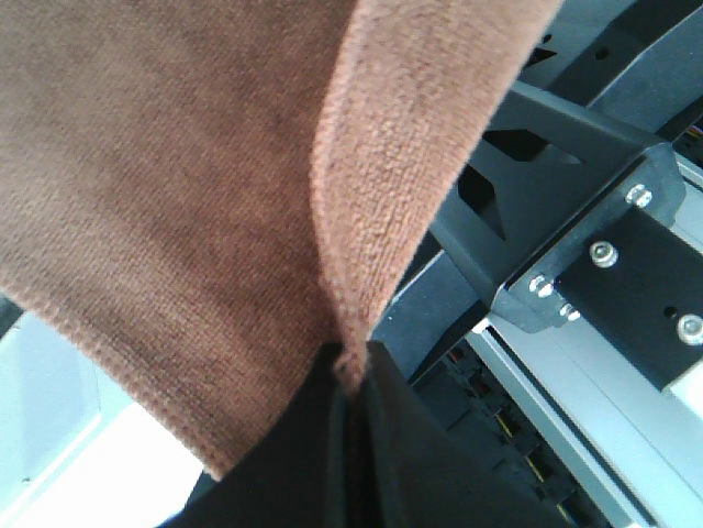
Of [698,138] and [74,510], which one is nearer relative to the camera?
[698,138]

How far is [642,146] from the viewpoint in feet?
0.671

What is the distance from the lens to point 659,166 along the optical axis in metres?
0.210

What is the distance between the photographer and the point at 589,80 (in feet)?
0.914

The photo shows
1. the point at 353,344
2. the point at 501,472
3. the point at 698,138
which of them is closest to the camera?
the point at 353,344

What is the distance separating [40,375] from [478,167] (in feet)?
2.561

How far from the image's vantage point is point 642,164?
20.3 cm

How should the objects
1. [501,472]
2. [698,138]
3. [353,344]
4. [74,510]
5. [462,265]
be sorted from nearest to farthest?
[353,344]
[462,265]
[501,472]
[698,138]
[74,510]

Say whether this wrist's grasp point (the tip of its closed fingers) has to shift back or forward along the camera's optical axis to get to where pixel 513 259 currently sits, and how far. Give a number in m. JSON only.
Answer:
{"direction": "forward", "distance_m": 0.099}

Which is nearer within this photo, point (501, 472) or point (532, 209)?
point (532, 209)

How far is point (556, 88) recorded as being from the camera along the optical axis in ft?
0.945

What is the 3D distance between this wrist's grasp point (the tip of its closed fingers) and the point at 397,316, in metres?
0.194

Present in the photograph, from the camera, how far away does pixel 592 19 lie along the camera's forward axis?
0.970ft

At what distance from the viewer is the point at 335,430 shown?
0.082 meters

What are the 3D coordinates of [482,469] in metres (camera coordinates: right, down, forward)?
(0.018, 0.031, 0.073)

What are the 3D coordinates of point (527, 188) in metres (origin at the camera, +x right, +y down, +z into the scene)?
(0.078, -0.023, 0.239)

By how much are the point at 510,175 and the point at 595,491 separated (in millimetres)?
211

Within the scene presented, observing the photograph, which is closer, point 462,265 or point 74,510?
point 462,265

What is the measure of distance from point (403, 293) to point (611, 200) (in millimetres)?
127

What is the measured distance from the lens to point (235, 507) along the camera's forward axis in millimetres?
62

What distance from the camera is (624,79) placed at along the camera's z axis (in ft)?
0.897

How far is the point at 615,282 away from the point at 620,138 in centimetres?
5.7

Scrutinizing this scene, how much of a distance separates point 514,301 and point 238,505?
0.600 feet

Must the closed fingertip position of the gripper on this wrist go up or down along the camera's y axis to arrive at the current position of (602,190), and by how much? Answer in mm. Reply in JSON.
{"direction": "up", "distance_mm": 50}

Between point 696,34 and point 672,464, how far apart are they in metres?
0.208

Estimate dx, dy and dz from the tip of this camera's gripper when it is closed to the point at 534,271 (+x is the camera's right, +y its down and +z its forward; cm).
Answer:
(7.3, -1.9, 9.5)

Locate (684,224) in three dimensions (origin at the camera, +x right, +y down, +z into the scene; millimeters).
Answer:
(187, -8, 305)
